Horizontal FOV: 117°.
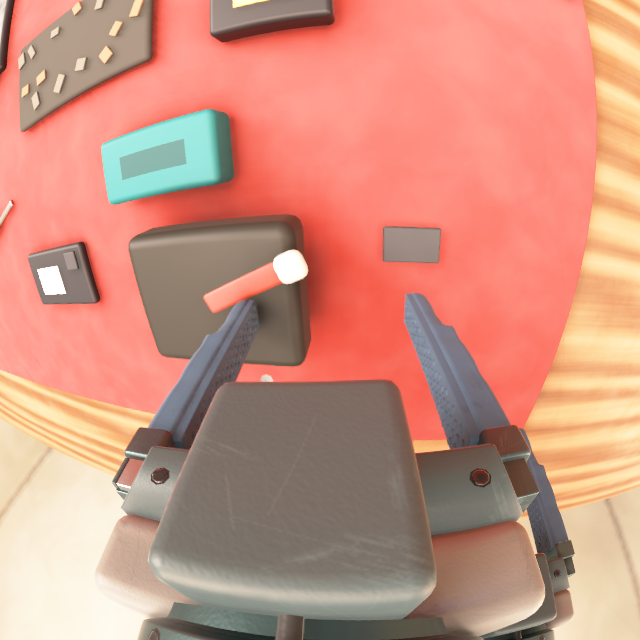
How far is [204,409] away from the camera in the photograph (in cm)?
9.7

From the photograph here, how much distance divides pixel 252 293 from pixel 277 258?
0.03 metres

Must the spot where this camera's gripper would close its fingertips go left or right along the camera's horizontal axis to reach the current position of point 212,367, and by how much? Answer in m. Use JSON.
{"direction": "left", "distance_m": 0.046}

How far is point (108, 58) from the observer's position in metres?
0.13

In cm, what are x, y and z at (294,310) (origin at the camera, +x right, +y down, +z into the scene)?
(-1.4, -0.5, 17.0)

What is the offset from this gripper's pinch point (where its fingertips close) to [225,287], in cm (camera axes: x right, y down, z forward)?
(-5.7, -1.2, -0.3)

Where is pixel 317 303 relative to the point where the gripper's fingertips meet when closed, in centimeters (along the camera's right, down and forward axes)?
(-0.7, -0.6, 5.5)

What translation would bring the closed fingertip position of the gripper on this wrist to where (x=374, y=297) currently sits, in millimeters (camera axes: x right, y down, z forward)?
(32, -10, 46)

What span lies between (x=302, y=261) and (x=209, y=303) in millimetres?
62

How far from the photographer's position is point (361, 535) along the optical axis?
0.087ft

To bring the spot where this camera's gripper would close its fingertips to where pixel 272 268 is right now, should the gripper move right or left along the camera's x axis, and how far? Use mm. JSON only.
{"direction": "left", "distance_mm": 30}

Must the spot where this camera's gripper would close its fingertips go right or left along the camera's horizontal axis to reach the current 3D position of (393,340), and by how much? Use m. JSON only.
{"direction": "right", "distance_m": 0.049}

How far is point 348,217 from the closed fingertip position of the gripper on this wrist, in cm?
6.5

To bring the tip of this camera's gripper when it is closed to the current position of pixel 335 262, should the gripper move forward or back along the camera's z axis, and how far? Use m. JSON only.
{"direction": "forward", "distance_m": 0.038}

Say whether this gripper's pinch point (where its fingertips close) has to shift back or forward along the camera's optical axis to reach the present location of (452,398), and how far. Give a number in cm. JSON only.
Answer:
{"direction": "back", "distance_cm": 7.9}

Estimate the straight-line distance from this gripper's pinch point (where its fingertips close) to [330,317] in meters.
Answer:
0.06

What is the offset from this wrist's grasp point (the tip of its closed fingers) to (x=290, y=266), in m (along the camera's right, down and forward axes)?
(-0.020, -0.021, -0.018)

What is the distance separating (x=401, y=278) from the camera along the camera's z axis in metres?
0.20

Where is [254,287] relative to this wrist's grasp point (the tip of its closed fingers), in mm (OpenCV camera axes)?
(-40, -12, -5)
